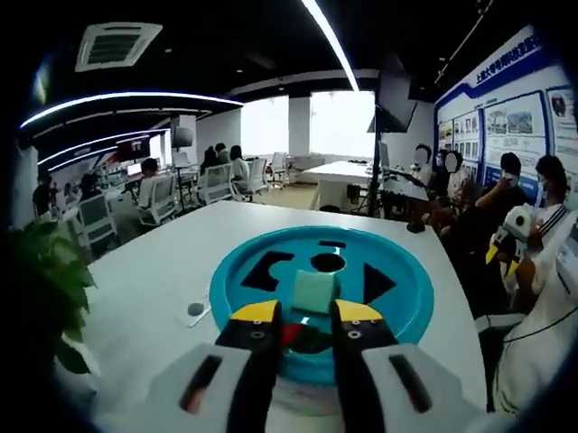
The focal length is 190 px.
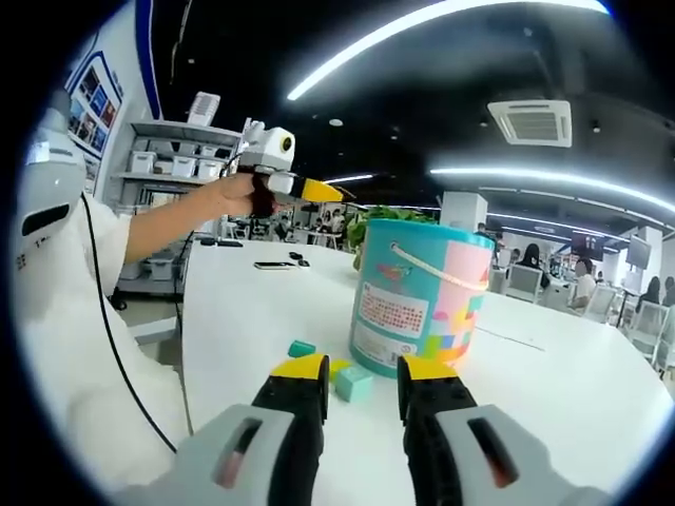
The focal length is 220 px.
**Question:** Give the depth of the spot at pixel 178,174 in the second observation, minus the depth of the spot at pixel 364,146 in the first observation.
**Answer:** -257.0 cm

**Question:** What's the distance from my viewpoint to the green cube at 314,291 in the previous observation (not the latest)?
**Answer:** 12.7 cm

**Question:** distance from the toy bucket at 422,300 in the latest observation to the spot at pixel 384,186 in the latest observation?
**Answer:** 581.2 cm

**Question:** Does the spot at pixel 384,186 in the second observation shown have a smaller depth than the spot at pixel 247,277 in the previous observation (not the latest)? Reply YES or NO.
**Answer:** NO

